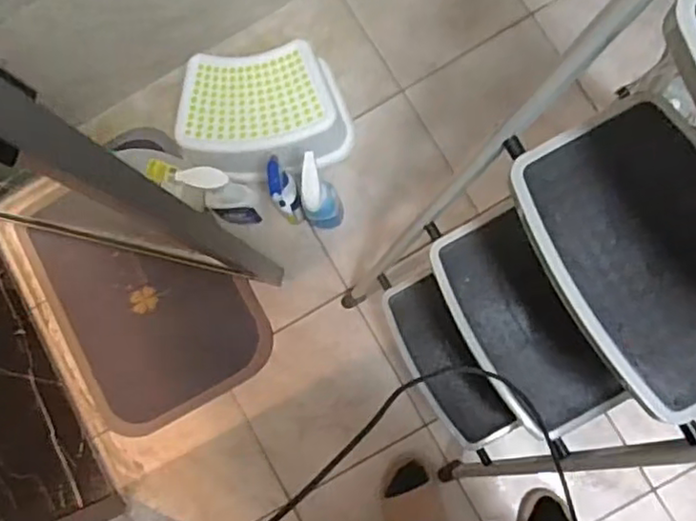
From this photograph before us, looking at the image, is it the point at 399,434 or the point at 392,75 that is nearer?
the point at 399,434

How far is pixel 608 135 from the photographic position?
2.112 feet

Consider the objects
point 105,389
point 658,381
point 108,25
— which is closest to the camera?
point 658,381

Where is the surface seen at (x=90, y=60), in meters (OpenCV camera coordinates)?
(-0.474, -0.367, 1.207)

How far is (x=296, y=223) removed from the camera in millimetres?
1317

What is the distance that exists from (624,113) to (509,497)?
79.0cm

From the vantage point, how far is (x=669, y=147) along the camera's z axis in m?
0.635

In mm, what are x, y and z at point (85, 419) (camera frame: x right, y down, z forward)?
(-544, 330, 1331)

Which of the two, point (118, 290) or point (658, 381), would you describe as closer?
point (658, 381)

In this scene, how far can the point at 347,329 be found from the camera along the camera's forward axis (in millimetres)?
1297

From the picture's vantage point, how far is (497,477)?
119.0 centimetres

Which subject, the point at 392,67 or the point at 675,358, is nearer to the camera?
the point at 675,358

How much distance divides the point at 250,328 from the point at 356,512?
1.362 ft

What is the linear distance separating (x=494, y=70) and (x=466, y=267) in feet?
1.995

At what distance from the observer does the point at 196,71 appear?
1267 millimetres

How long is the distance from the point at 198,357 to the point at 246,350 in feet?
0.346

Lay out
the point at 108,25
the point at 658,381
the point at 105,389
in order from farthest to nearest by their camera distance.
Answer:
the point at 105,389 → the point at 108,25 → the point at 658,381

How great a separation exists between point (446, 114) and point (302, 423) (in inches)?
26.71

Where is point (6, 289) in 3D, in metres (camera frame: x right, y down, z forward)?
(-0.730, 0.062, 1.383)

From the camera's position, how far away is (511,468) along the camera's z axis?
3.853 ft

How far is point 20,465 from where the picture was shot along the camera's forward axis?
129.8 cm

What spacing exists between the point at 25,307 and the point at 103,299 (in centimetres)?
16.8

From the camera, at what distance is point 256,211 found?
1.287 m
